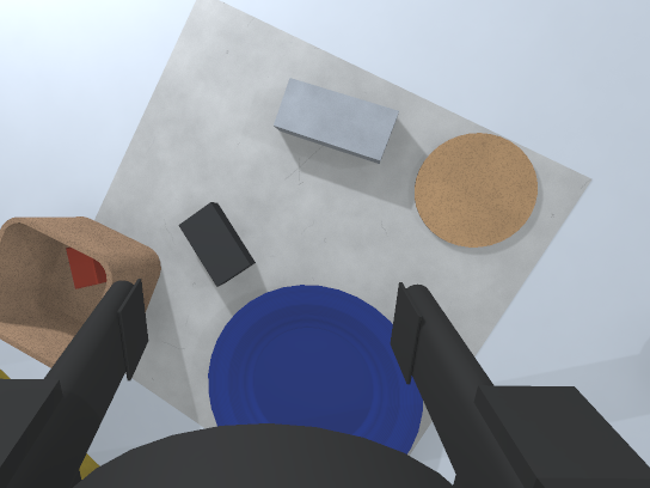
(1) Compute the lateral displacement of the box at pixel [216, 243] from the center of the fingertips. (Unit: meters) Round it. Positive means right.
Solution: -0.05
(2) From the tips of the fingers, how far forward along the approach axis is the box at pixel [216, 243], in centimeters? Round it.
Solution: 27
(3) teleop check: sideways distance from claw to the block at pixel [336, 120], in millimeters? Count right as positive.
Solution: +57
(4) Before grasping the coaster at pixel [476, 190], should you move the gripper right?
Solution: yes
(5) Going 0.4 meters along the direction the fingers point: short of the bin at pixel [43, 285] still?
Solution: no
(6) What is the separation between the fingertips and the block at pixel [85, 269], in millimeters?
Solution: 366
